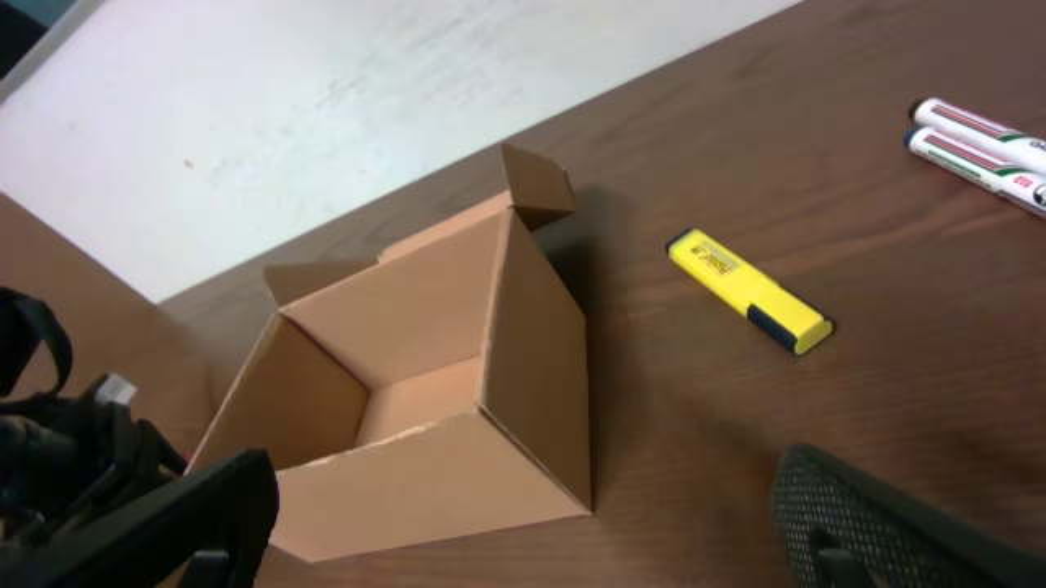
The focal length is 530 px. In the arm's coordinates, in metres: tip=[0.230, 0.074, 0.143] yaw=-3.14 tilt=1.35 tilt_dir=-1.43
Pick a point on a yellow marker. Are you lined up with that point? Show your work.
Yellow marker: at (778, 312)
Where the gripper would land if lowered straight down: below the picture
Gap right in the picture ≈ 0.064 m
Gap up in the picture ≈ 0.143 m
Picture right, in the arm's axes = (cos(yaw), sin(yaw)) = (cos(-3.14), sin(-3.14)) = (-1.000, -0.002)
Picture up, in the arm's axes = (-sin(yaw), cos(yaw)) = (0.002, -1.000)
Move = gap right · picture right + gap up · picture up = 0.064 · (-1.000, -0.002) + 0.143 · (0.002, -1.000) = (-0.064, -0.143) m
New position = tip + move = (0.230, 0.074) + (-0.064, -0.143) = (0.166, -0.069) m
Distance to move = √((-0.064)² + (-0.143)²) = 0.157 m
Lined up (within 0.02 m)? 0.157 ≥ 0.02, so no
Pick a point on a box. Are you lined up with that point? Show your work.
Box: at (409, 397)
Where the gripper would land if lowered straight down: below the picture
Gap right in the picture ≈ -0.186 m
Gap up in the picture ≈ 0.201 m
Picture right, in the arm's axes = (cos(yaw), sin(yaw)) = (cos(-3.14), sin(-3.14)) = (-1.000, -0.002)
Picture up, in the arm's axes = (-sin(yaw), cos(yaw)) = (0.002, -1.000)
Move = gap right · picture right + gap up · picture up = -0.186 · (-1.000, -0.002) + 0.201 · (0.002, -1.000) = (0.186, -0.201) m
New position = tip + move = (0.230, 0.074) + (0.186, -0.201) = (0.416, -0.127) m
Distance to move = √(0.186² + (-0.201)²) = 0.274 m
Lined up (within 0.02 m)? 0.274 ≥ 0.02, so no
